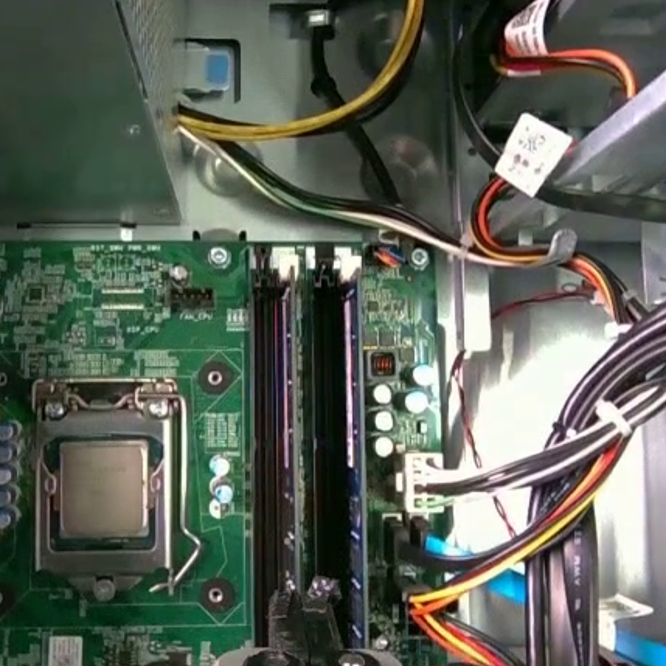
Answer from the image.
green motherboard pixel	<81, 292>
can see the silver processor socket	yes
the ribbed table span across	not in this picture
